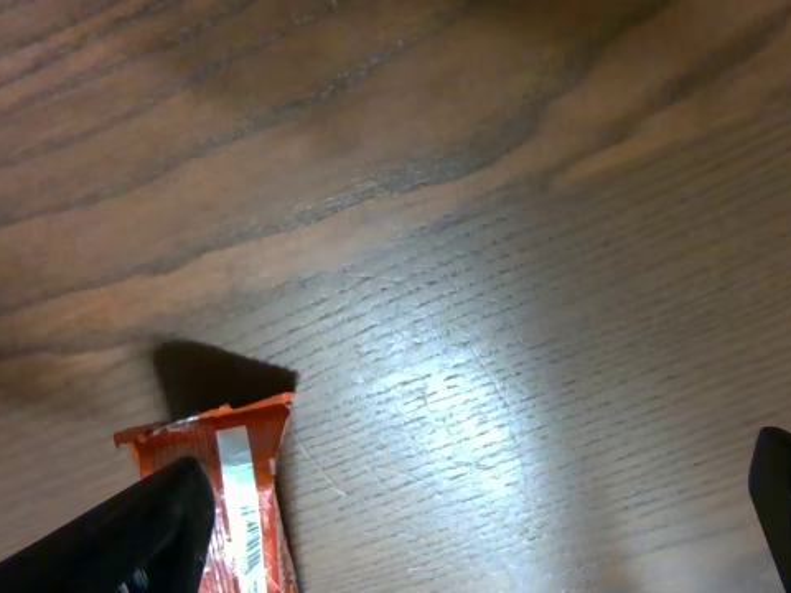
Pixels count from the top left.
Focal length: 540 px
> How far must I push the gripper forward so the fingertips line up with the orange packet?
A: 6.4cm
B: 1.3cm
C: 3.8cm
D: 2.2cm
A: 6.4cm
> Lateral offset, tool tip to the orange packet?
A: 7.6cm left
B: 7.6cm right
A: 7.6cm left
